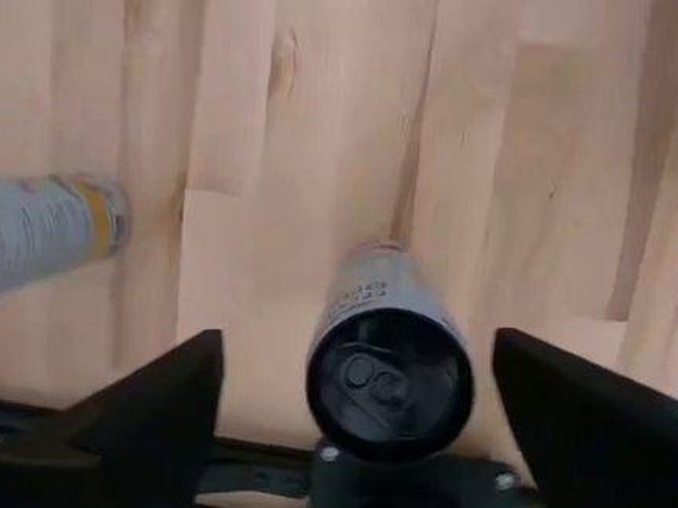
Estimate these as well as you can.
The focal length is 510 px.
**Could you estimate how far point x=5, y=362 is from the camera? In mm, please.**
Approximately 344 millimetres.

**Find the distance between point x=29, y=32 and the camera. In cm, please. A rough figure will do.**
It's 31 centimetres away.

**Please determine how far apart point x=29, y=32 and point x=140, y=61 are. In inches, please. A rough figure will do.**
My estimate is 3 inches.

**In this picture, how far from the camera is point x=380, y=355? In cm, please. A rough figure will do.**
16 centimetres.

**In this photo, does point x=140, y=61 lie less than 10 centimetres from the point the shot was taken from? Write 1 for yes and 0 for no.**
0

